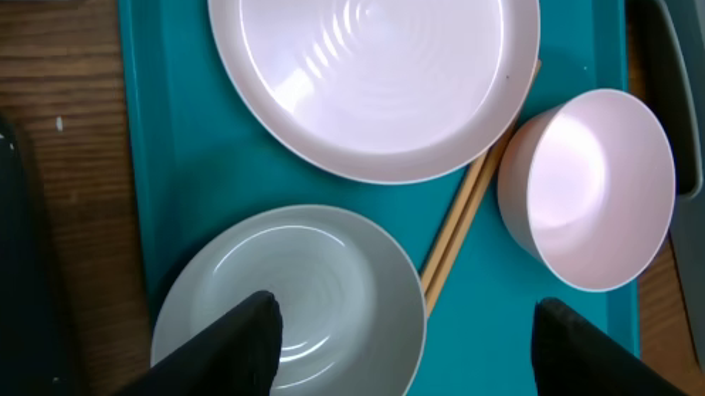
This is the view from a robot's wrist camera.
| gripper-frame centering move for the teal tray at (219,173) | left 94 mm, then down 38 mm |
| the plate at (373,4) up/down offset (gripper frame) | up 34 mm |
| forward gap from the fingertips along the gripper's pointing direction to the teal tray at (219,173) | 130 mm |
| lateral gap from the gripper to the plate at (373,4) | left 19 mm |
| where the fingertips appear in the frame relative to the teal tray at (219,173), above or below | below |
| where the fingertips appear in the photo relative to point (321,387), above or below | above |
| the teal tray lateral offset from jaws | left 94 mm |
